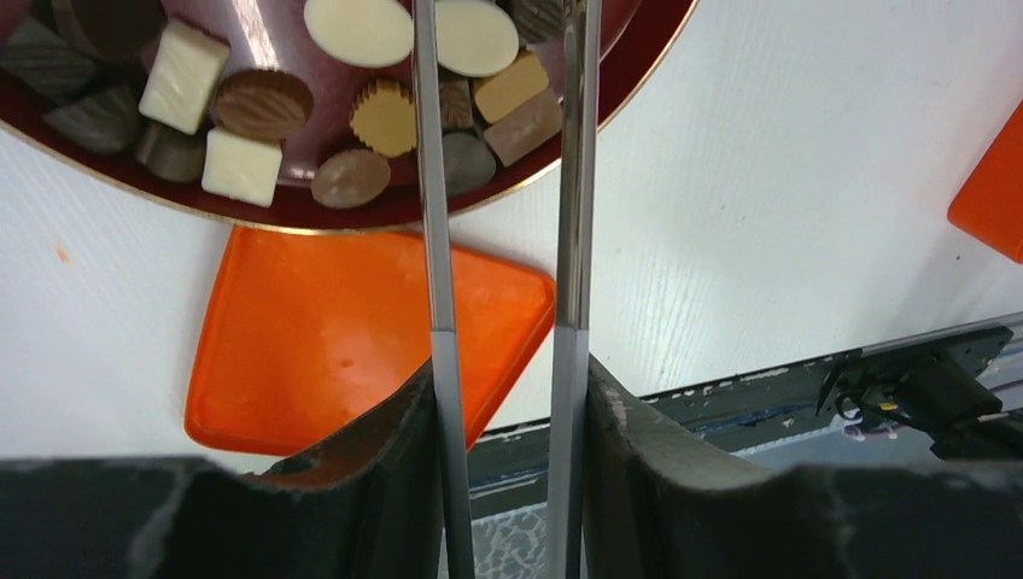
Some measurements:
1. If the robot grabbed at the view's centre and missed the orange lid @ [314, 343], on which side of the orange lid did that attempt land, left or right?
Right
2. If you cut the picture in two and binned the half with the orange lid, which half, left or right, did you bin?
Left
